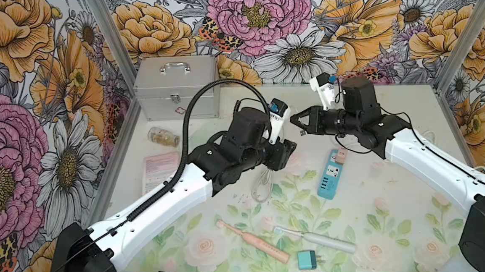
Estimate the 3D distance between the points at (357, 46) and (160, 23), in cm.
68.1
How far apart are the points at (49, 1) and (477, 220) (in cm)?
100.5
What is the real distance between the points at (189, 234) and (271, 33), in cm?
68.5
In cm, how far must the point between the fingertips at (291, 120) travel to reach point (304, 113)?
5.1
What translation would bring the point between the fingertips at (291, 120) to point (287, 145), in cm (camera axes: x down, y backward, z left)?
5.4, 11.1, 1.3
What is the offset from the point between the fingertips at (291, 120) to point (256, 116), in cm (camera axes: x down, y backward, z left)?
-0.9, 21.6, 7.4
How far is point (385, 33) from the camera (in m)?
1.091
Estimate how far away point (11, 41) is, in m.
0.678
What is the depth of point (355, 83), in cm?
65.9
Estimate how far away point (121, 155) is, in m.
1.072
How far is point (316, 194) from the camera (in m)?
0.954
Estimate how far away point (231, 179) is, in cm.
56.8
